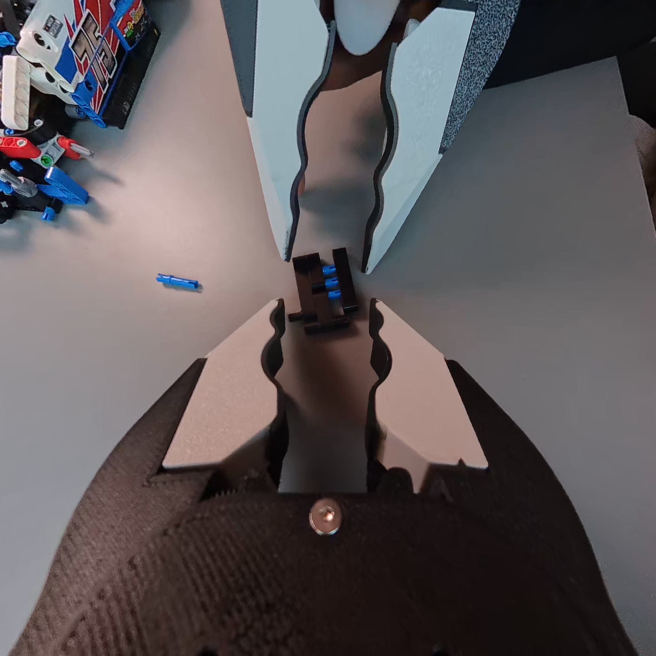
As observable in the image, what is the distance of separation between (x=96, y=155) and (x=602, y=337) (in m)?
0.336

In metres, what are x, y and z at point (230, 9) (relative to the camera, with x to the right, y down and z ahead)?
(-0.033, -0.107, 0.092)

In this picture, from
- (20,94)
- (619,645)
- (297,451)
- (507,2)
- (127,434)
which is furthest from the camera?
(20,94)

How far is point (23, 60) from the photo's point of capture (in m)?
0.160

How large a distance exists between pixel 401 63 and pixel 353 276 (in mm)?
91

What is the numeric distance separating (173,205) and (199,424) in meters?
0.167

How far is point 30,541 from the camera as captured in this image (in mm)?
136

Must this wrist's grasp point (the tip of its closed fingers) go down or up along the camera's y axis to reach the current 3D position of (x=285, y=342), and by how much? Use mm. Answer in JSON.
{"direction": "down", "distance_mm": 22}

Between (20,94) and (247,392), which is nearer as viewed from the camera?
(247,392)

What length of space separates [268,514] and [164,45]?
1.074 feet

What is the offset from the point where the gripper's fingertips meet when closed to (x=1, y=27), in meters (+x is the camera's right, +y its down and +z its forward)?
(-0.185, -0.156, 0.004)

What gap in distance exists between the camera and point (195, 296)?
16.4cm

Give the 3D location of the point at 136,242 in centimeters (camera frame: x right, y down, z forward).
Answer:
(-12.2, -5.4, 17.5)

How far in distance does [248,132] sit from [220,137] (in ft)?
0.064

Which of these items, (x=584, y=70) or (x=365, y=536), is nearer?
(x=365, y=536)

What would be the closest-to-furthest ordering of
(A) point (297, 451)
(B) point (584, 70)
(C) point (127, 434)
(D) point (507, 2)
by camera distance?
(C) point (127, 434)
(D) point (507, 2)
(A) point (297, 451)
(B) point (584, 70)

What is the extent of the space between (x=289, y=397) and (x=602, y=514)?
0.507ft

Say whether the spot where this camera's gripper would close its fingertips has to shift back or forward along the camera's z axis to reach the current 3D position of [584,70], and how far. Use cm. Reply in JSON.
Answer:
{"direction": "forward", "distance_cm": 3.4}

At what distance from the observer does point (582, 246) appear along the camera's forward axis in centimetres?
15.7

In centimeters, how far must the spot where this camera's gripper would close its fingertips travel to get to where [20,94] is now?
22.0

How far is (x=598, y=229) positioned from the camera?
0.159m

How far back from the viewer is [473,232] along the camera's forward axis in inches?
6.45

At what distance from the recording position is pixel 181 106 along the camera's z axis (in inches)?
7.91

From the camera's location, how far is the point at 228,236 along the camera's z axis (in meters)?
0.173

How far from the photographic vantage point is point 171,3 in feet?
0.749

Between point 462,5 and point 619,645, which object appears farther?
point 462,5

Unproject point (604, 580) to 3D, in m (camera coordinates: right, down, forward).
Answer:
(0.120, 0.109, 0.119)
